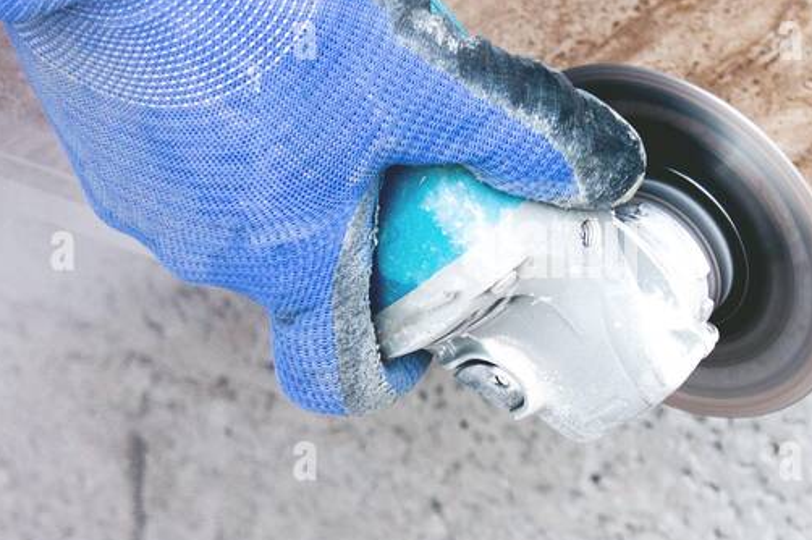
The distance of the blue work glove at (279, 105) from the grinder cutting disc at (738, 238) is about 19.7 cm.
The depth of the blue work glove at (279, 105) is 77.0 cm.
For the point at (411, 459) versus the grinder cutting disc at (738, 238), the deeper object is the point at (411, 459).
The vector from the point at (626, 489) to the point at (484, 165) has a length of 26.8 cm.
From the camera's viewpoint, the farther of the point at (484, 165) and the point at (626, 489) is the point at (626, 489).
